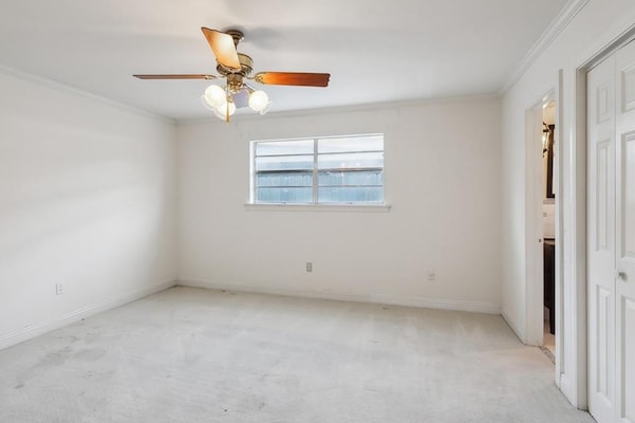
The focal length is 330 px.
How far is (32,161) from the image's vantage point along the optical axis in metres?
3.07

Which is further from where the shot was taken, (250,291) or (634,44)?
(250,291)

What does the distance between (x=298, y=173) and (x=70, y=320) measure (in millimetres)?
3018

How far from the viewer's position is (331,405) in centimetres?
209

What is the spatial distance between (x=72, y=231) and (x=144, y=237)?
38.1 inches

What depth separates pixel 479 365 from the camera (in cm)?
259

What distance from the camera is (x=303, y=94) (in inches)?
142

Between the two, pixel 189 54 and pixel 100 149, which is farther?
pixel 100 149

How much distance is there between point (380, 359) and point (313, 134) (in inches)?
109

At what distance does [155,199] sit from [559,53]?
14.9ft

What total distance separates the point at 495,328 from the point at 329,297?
1873mm

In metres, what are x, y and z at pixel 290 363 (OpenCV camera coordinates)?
(-0.22, 1.18, 2.62)

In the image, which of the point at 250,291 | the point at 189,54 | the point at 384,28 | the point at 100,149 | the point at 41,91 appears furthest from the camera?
the point at 250,291

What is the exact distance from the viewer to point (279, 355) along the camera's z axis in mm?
2746

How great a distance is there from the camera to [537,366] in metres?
2.57

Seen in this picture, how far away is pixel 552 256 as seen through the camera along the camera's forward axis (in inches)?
132

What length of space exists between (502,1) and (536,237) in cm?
191

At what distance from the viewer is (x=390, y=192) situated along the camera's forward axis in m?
4.05

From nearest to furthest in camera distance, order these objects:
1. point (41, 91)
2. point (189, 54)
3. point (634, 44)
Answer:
point (634, 44) < point (189, 54) < point (41, 91)

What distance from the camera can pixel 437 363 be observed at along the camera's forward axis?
2.62 meters

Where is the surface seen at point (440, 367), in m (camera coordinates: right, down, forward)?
(0.92, 1.18, 2.55)

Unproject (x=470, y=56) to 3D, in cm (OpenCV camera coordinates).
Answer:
(123, -125, 269)

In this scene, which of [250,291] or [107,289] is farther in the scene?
[250,291]
